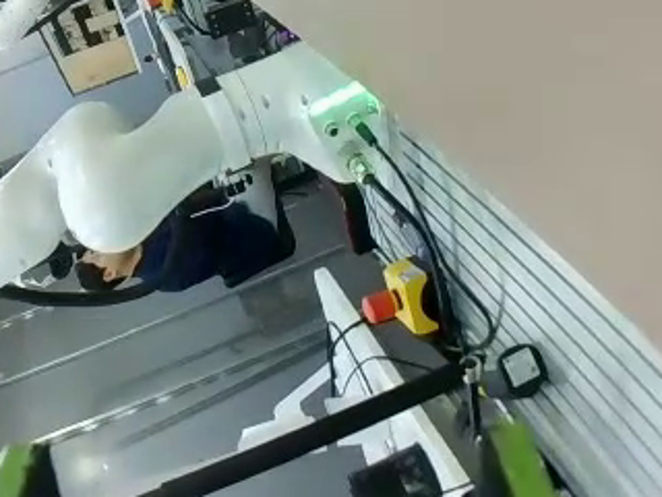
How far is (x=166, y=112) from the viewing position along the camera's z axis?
0.841 metres

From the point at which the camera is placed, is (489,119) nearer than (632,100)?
No

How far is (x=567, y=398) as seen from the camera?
0.704m

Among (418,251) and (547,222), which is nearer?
(547,222)

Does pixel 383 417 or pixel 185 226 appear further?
pixel 185 226

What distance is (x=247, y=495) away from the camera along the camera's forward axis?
3.319 metres

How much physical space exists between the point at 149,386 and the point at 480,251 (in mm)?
3466

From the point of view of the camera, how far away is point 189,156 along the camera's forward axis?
2.747 ft

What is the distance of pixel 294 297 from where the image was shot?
4.620 m

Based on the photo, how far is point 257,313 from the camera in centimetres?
450.5

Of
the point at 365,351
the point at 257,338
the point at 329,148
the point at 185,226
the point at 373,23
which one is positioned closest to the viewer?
the point at 373,23

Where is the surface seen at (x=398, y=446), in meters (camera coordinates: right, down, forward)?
(0.101, 0.286, 1.060)

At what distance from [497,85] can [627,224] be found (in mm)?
87

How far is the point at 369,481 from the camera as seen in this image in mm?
935

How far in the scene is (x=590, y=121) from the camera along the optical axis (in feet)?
0.823

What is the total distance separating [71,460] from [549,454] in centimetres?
323.0

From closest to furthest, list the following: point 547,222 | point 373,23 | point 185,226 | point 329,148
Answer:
point 547,222 → point 373,23 → point 329,148 → point 185,226

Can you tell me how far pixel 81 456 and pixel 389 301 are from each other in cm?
306.6

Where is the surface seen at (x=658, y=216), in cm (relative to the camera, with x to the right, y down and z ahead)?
(10.9, -1.0, 23.3)

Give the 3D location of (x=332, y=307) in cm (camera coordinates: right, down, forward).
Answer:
(0.2, 9.3, 117.4)

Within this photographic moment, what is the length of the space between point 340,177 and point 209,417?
3.115m

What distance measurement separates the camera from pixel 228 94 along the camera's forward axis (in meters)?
0.852

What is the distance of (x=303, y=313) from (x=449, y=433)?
3.637m
